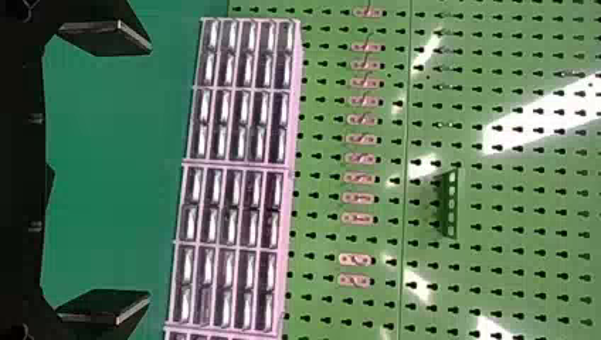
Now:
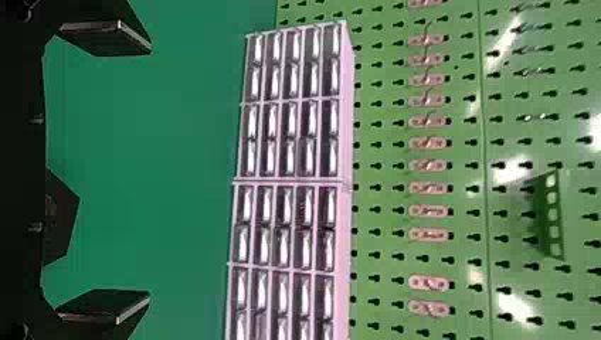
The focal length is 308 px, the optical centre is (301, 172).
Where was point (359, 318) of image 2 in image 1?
[294, 290]
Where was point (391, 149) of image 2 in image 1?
[330, 142]
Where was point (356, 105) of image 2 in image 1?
[302, 99]
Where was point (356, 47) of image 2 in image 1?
[305, 44]
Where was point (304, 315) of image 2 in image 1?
[248, 288]
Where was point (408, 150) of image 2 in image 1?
[345, 144]
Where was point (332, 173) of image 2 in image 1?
[280, 160]
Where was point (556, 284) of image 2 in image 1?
[449, 257]
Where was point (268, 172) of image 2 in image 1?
[219, 155]
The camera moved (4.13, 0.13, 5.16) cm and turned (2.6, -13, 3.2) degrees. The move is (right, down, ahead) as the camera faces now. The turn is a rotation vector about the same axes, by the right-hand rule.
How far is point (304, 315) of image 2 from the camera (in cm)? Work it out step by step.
Same point in image 1: (248, 288)
Lens distortion: small
With the camera's turn undone = (248, 288) rotated by (-2.6, 13, -3.2) degrees = (325, 304)
Disparity in x = 325 - 304 = 21 px
Pixels from centre = 325 - 301 = 24 px
Depth = (focal length × move right - pixels from centre × move ahead) / disparity = (308 × 4.13 - 24 × 5.16) / 21 = (1272.04 - 123.84) / 21 = 1148.2 / 21 = 54.7 cm
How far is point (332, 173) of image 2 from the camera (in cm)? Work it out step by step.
Same point in image 1: (280, 160)
Lens distortion: small
With the camera's turn undone = (280, 160) rotated by (-2.6, 13, -3.2) degrees = (350, 173)
Disparity in x = 350 - 332 = 18 px
Pixels from centre = 350 - 301 = 49 px
Depth = (focal length × move right - pixels from centre × move ahead) / disparity = (308 × 4.13 - 49 × 5.16) / 18 = (1272.04 - 252.84) / 18 = 1019.2 / 18 = 56.6 cm
